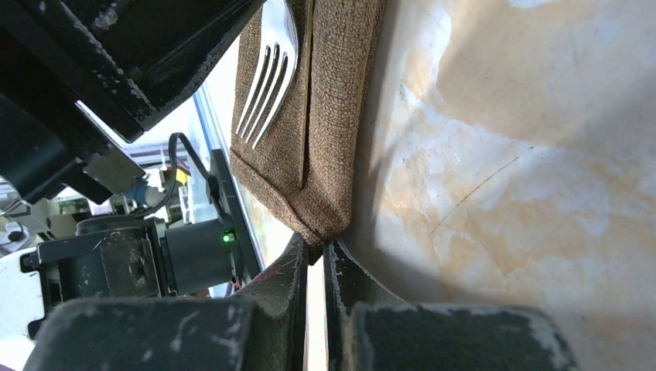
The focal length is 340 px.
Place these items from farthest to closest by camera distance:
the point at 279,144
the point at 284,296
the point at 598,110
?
the point at 279,144 → the point at 284,296 → the point at 598,110

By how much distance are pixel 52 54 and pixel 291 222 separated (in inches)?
3.65

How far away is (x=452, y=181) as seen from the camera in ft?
0.274

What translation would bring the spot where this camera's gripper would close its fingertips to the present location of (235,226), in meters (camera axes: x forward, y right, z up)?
(0.161, -0.082, -0.015)

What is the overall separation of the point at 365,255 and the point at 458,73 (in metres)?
0.076

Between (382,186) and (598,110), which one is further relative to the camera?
(382,186)

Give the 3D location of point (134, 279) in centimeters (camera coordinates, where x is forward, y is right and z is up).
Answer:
(25.8, -15.1, -7.1)

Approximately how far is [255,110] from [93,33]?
0.081 meters

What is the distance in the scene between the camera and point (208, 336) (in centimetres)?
3.1

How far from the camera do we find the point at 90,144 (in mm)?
64

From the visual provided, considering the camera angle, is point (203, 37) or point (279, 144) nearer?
point (203, 37)

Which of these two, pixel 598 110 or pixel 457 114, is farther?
pixel 457 114

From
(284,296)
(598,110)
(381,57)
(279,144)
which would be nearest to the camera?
(598,110)

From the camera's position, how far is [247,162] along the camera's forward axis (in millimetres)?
161

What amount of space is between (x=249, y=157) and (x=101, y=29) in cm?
9.4

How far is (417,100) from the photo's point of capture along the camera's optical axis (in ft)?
0.291

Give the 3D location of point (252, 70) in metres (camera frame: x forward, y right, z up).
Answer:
(0.139, -0.031, 0.049)

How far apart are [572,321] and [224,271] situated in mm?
287

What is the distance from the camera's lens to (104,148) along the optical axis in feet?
0.219

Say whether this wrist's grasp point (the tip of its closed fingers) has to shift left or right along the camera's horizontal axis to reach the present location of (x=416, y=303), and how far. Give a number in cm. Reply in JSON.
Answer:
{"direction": "right", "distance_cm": 3.2}

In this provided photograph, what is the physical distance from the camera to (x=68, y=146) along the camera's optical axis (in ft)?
0.199

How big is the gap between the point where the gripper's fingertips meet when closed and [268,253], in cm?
12.7

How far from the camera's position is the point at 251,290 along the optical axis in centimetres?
8.0

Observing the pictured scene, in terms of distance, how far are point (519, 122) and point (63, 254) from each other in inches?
11.55

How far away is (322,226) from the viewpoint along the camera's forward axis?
0.126 meters

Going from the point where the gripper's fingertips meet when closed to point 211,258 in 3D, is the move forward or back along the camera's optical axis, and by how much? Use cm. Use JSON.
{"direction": "forward", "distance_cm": 15.0}

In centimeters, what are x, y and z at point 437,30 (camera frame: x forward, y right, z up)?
(7.9, 2.6, 3.7)
